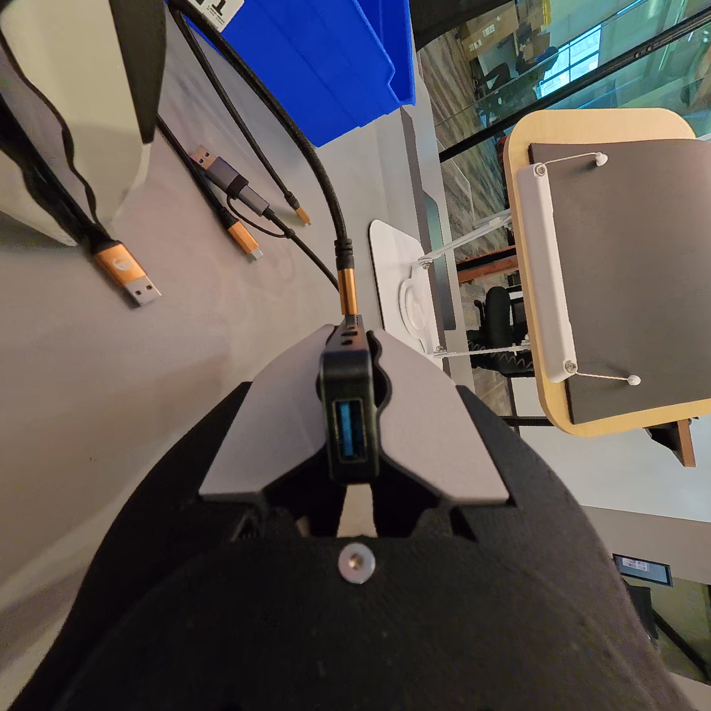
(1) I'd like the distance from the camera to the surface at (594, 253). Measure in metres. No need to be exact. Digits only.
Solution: 0.31
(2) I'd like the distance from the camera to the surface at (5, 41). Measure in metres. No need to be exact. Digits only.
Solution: 0.08
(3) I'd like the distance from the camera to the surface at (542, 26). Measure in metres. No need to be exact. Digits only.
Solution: 4.41
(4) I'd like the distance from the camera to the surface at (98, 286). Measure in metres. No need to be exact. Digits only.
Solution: 0.15
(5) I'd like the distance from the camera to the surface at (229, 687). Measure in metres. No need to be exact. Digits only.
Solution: 0.04
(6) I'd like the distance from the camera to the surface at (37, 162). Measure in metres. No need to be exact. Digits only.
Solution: 0.13
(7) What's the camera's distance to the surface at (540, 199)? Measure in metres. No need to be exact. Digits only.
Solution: 0.29
